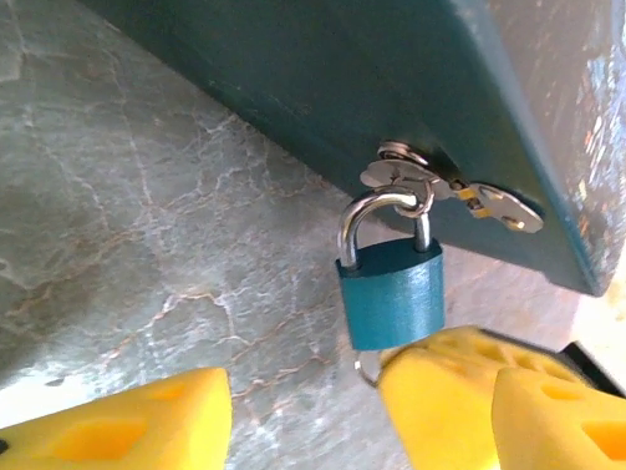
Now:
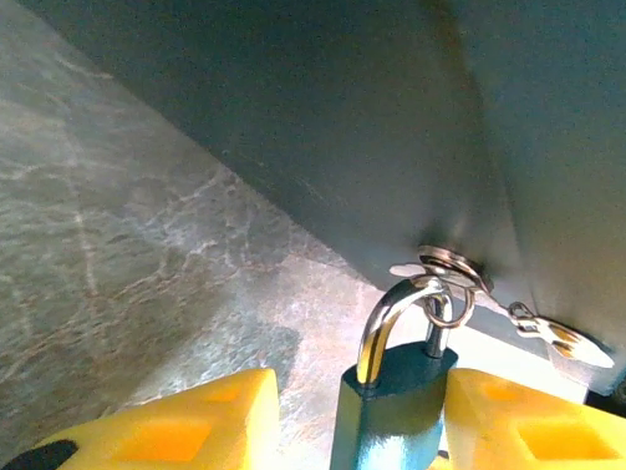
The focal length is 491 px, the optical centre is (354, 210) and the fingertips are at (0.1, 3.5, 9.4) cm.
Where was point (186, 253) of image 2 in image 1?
[217, 176]
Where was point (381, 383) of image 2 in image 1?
[362, 266]
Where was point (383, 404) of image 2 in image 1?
[368, 283]
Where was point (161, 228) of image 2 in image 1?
[193, 154]
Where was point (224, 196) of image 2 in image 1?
[243, 130]
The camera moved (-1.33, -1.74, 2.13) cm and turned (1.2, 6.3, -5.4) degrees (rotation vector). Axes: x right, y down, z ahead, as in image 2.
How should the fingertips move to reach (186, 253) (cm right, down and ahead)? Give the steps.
In image 1: (217, 176)
Lens distortion: small
With the camera's turn undone = (217, 176) rotated by (-1.2, -6.3, 5.4) degrees = (161, 169)
Shift in y = 169 − 253 = -84 px
Pixels from centre = 169 − 210 = -41 px
Depth = (focal length × move down − pixels from centre × move ahead) ÷ shift = (491 × (-1.74) − (-41) × 2.13) ÷ (-84) = (-854.34 − (-87.33)) ÷ (-84) = -767.01 ÷ (-84) = 9.1 cm
Right of the camera = (x − centre x) × depth ÷ focal length = (186 − 354) × 9.1 ÷ 491 = -3.1 cm
Down from the camera = (y − centre y) × depth ÷ focal length = (253 − 210) × 9.1 ÷ 491 = 0.8 cm
From the fingertips = (right, down, depth) − fingertips = (-3.1, 0.8, 9.1) − (0.1, 3.5, 9.4) = (-3.2, -2.7, -0.3) cm
Between the fingers? no
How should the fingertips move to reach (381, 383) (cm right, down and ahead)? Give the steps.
In image 1: (362, 266)
Lens distortion: small
With the camera's turn undone = (362, 266) rotated by (-1.2, -6.3, 5.4) degrees = (302, 275)
Shift in y = 275 − 383 = -108 px
Pixels from centre = 275 − 210 = 65 px
Depth = (focal length × move down − pixels from centre × move ahead) ÷ shift = (491 × (-1.74) − 65 × 2.13) ÷ (-108) = (-854.34 − 138.45) ÷ (-108) = -992.79 ÷ (-108) = 9.2 cm
Right of the camera = (x − centre x) × depth ÷ focal length = (381 − 354) × 9.2 ÷ 491 = 0.5 cm
Down from the camera = (y − centre y) × depth ÷ focal length = (383 − 210) × 9.2 ÷ 491 = 3.2 cm
From the fingertips = (right, down, depth) − fingertips = (0.5, 3.2, 9.2) − (0.1, 3.5, 9.4) = (0.4, -0.3, -0.2) cm
Between the fingers? yes
